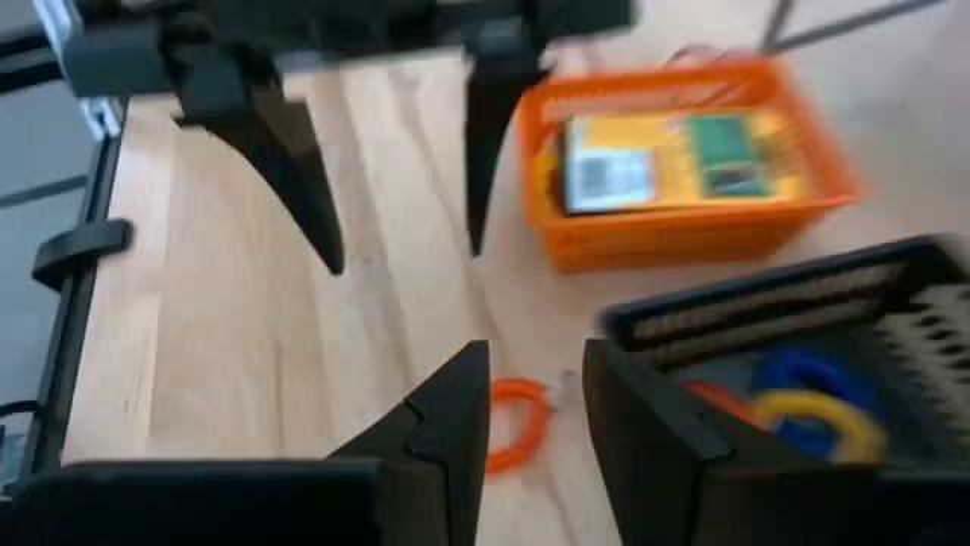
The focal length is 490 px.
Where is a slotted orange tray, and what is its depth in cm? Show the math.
Position in the image: (685, 228)
Edge pixels: (522, 182), (834, 147)
Span in the image = √((834 − 522)² + (182 − 147)²) = 314 px
Real span ≈ 14.5 cm
Depth = focal length × real span ÷ span in the image = 490 × 14.5 ÷ 314 = 22.6 cm
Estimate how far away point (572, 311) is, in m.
0.25
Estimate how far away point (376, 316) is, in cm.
26.0
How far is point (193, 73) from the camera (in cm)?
14.4
